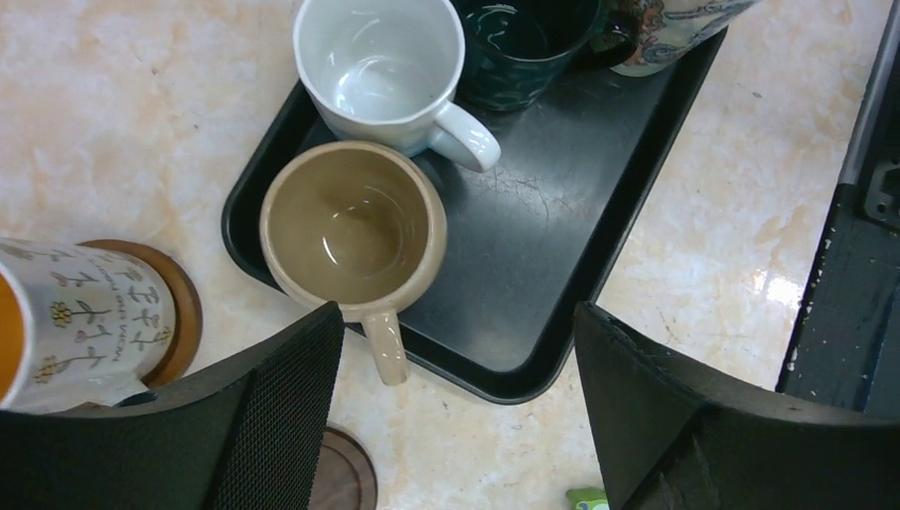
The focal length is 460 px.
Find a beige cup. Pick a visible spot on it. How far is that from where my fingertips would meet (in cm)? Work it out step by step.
Where the fingertips would meet: pixel (457, 314), depth ≈ 14.9 cm
Beige cup: pixel (355, 225), depth ≈ 30.9 cm
Ahead = object depth - fingertip depth = 30.9 - 14.9 = 16.0 cm
Right of the fingertips ≈ -6.9 cm
Down from the fingertips ≈ -3.9 cm
Distance = sqrt(ahead^2 + right^2 + down^2) = sqrt(16.0^2 + (-6.9)^2 + (-3.9)^2) = 17.9 cm
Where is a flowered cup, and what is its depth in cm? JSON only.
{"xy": [85, 318], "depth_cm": 20.5}
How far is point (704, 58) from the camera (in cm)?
33.2
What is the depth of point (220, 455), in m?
0.072
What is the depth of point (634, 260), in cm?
33.7
